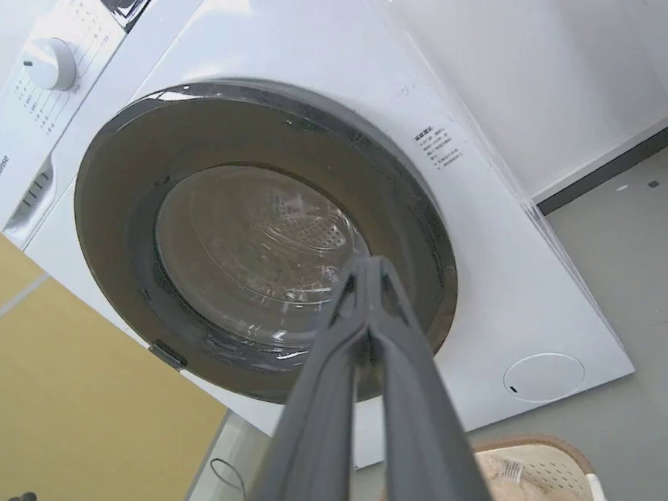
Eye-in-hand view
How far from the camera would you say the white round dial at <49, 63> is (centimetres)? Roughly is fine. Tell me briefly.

It's 42 centimetres away.

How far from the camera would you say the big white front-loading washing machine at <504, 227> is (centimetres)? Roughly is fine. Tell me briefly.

It's 42 centimetres away.

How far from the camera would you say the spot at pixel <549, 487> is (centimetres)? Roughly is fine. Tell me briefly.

It's 44 centimetres away.

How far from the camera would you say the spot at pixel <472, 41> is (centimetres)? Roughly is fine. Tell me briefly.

It's 75 centimetres away.

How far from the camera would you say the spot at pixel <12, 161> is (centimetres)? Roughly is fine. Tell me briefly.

It's 52 centimetres away.

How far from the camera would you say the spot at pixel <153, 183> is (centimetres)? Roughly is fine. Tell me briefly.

It's 46 centimetres away.

